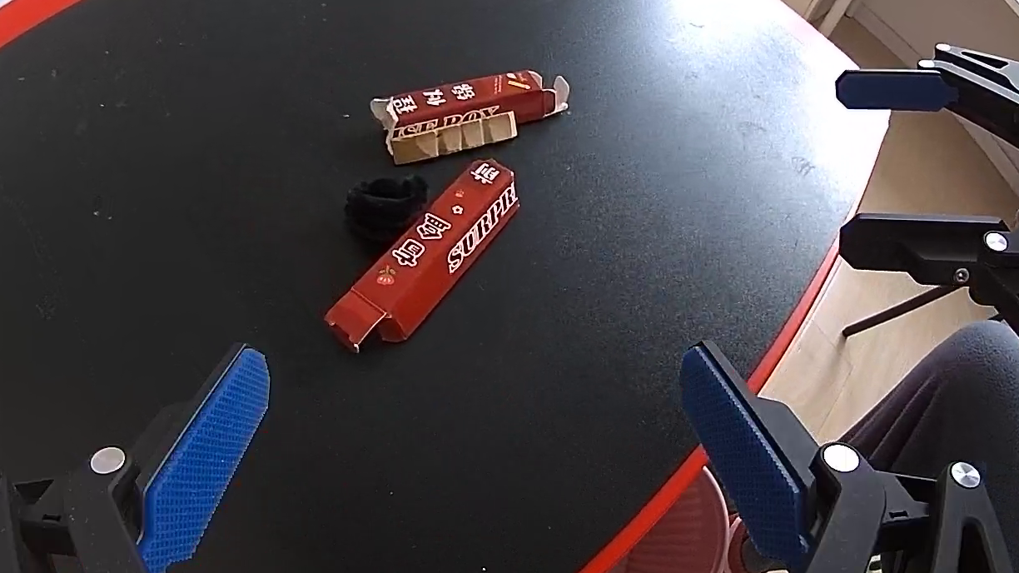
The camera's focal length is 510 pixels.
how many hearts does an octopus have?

three hearts

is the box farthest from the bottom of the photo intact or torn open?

torn open

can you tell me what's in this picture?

two small red cardboard boxes with white lettering and a fuzzy black item sit on a black table with a red edge, with black gripper jaws with blue pads around them.

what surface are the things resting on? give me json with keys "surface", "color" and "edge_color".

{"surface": "table", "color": "black", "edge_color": "red"}

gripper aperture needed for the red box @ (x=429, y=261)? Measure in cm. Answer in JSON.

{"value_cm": 2.7}

